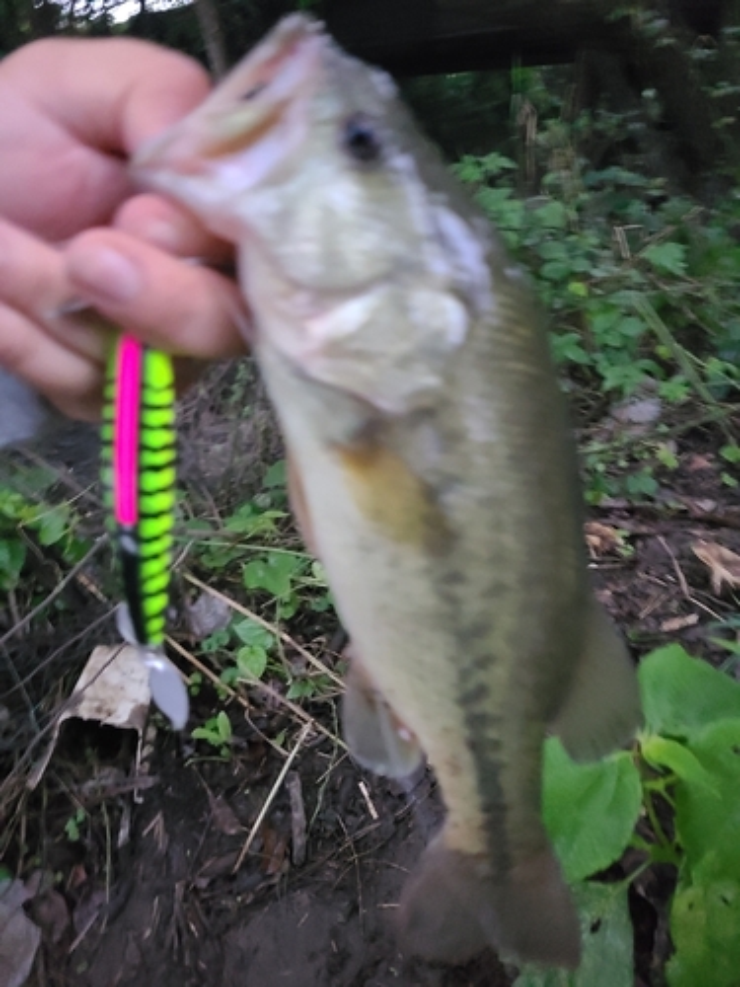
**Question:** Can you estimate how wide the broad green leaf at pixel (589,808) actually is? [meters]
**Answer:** about 0.049 meters

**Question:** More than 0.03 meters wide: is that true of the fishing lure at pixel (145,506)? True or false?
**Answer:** false

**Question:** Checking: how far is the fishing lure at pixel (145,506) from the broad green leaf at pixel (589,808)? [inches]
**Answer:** about 11.7 inches

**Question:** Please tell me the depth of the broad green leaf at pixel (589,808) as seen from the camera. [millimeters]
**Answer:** about 596 millimeters

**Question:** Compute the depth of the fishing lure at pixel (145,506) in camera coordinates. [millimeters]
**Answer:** about 394 millimeters

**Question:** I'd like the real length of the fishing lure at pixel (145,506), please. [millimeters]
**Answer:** about 118 millimeters

